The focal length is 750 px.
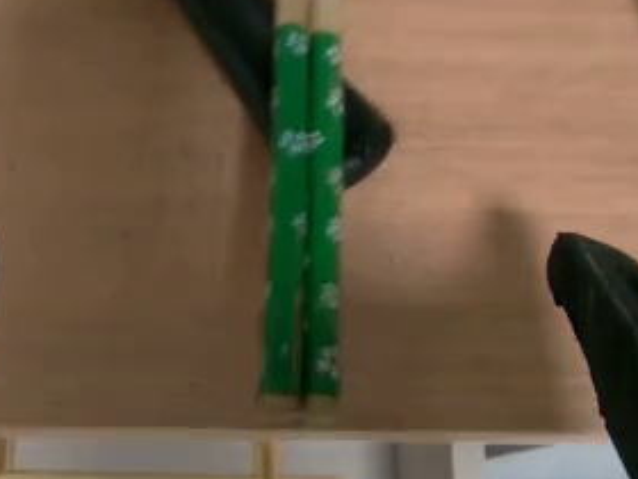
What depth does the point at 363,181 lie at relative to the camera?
0.561 feet

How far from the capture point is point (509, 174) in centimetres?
17.5

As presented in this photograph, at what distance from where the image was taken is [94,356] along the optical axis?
5.87 inches

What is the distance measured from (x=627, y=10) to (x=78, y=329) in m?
0.147

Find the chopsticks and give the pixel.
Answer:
[299,204]

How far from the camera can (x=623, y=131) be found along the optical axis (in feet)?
0.588

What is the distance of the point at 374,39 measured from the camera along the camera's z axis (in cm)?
18.1

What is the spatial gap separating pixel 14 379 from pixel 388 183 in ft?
0.302

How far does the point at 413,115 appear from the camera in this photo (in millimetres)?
178

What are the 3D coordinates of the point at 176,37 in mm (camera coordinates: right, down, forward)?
(-33, -47, 172)

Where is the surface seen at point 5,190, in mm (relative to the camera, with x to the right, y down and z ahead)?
(-69, -11, 156)

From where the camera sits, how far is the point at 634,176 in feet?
0.576

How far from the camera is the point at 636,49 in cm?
18.5
